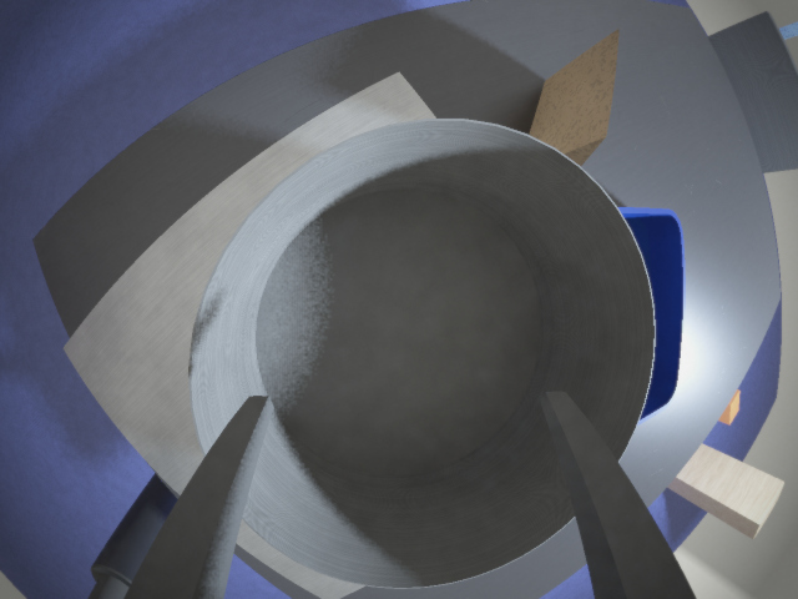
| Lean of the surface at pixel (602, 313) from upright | 0 degrees |
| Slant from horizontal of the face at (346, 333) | 0 degrees |
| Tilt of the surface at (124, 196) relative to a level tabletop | 0 degrees |
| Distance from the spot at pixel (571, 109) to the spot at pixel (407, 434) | 311 millimetres |
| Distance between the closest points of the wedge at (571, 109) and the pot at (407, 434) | 54 millimetres |
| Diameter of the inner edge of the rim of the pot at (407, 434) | 254 millimetres |
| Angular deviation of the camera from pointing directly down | 13 degrees |
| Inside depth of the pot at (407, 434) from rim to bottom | 130 millimetres |
